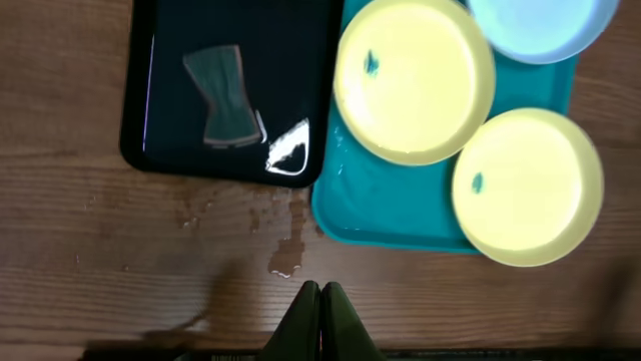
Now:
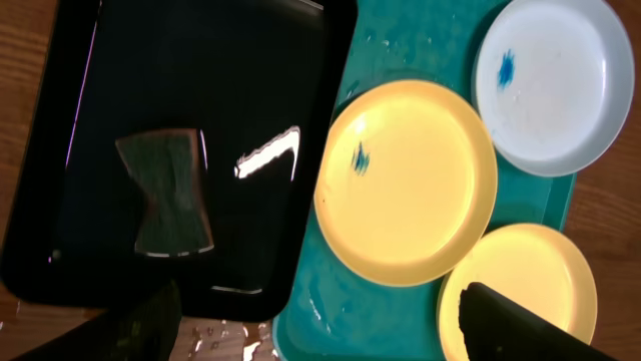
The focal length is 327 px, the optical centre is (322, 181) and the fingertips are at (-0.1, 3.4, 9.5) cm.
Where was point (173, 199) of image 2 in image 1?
[228, 99]
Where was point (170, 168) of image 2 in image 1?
[223, 75]
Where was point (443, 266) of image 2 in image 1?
[454, 147]
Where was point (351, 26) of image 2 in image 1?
out of view
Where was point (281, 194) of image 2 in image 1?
[309, 95]
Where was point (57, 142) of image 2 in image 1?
[143, 64]
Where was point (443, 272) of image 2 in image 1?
[454, 151]
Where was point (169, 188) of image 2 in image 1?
[224, 90]
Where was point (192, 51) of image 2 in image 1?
out of view
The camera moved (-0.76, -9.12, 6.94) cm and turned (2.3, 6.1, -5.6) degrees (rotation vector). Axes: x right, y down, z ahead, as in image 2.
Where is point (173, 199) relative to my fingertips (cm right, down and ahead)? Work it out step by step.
Same point in image 1: (228, 99)
Lens distortion: small
With the camera's turn undone = (228, 99) rotated by (-2.3, -6.1, 5.6) degrees = (198, 99)
Parallax in y = 99 - 199 = -100 px
Pixels from centre = 99 - 181 = -82 px
Depth = (focal length · move down - pixels from centre · move ahead) / parallax = (327 · (-9.12) - (-82) · 6.94) / (-100) = (-2982.24 - (-569.08)) / (-100) = -2413.16 / (-100) = 24.1 cm
Right of the camera = (x - centre x) · depth / focal length = (173 - 322) · 24.1 / 327 = -11.0 cm
Down from the camera = (y - centre y) · depth / focal length = (199 - 181) · 24.1 / 327 = 1.3 cm
Offset = (right, down, depth) - fingertips = (-11.0, 1.3, 24.1) - (-0.1, 3.4, 9.5) = (-10.9, -2.1, 14.6) cm
Is that point where the fingertips would close? no
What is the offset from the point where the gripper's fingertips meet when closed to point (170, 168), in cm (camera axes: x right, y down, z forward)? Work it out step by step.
Same point in image 1: (223, 75)
Lens distortion: small
With the camera's turn undone = (223, 75) rotated by (-2.3, -6.1, 5.6) degrees = (196, 75)
Parallax in y = 75 - 168 = -93 px
Pixels from centre = 75 - 181 = -106 px
Depth = (focal length · move down - pixels from centre · move ahead) / parallax = (327 · (-9.12) - (-106) · 6.94) / (-93) = (-2982.24 - (-735.64)) / (-93) = -2246.6 / (-93) = 24.2 cm
Right of the camera = (x - centre x) · depth / focal length = (170 - 322) · 24.2 / 327 = -11.2 cm
Down from the camera = (y - centre y) · depth / focal length = (168 - 181) · 24.2 / 327 = -1.0 cm
Offset = (right, down, depth) - fingertips = (-11.2, -1.0, 24.2) - (-0.1, 3.4, 9.5) = (-11.1, -4.4, 14.7) cm
Is that point where the fingertips would close? no
